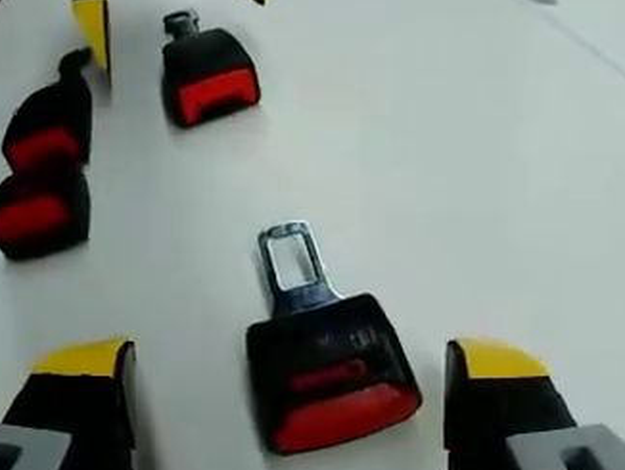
**Question:** Work out how far point column 298, row 353 is from the camera's viewpoint. I need it in meters. No need to be exact.
**Answer:** 0.12

**Question:** How far is point column 353, row 432 from where the picture was taken, in meters? No need to be exact.
**Answer:** 0.12

**Question:** distance from camera to point column 566, row 446, in meters? No need to be exact.
**Answer:** 0.06

**Question:** Which is the more distant of point column 357, row 359 and point column 62, row 192?
**Answer:** point column 62, row 192

**Question:** Which of point column 326, row 70 and point column 562, row 242 is at the front, depth-wise?
**Answer:** point column 562, row 242

**Question:** Compute the norm of the vector from point column 298, row 353 to point column 562, row 242. I need it in meters. No need to be exact.
**Answer:** 0.14

**Question:** Determine the distance from point column 353, row 432 to point column 566, row 446. I need it in meters. No need to be exact.
**Answer:** 0.07

